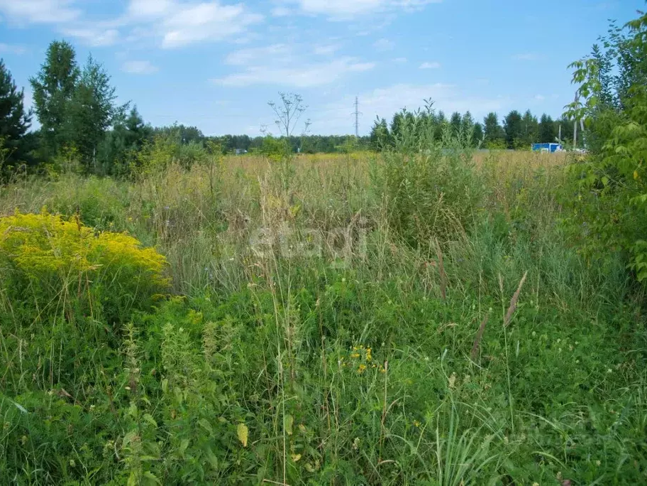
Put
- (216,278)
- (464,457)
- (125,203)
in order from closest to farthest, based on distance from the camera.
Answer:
(464,457) < (216,278) < (125,203)

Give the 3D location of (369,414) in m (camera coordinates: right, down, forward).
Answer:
(0.22, 0.80, 2.38)

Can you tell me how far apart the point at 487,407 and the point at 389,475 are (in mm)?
645

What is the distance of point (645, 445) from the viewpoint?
2.30 m

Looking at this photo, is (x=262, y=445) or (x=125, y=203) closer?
(x=262, y=445)

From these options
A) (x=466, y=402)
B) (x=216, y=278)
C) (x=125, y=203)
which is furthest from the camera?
(x=125, y=203)

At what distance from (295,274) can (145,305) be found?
3.72 ft

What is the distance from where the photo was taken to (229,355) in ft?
8.27

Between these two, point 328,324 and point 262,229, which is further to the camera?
point 262,229

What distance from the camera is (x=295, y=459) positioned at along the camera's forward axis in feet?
6.77

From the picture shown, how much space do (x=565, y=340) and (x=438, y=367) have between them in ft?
2.94

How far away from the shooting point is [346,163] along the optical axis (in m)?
8.29

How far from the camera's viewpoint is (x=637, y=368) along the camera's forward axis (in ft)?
10.3

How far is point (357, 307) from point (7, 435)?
7.18 ft

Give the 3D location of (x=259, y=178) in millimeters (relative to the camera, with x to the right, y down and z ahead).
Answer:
(-450, -449, 3540)

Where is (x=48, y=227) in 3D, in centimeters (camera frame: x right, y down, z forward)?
(-204, -11, 372)

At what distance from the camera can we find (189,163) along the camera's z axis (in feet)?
47.1

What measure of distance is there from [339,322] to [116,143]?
1936 centimetres

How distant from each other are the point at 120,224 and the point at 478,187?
409 cm

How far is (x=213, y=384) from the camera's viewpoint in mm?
2181

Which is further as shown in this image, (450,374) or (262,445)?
(450,374)

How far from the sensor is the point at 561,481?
82.5 inches

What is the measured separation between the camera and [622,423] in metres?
2.51
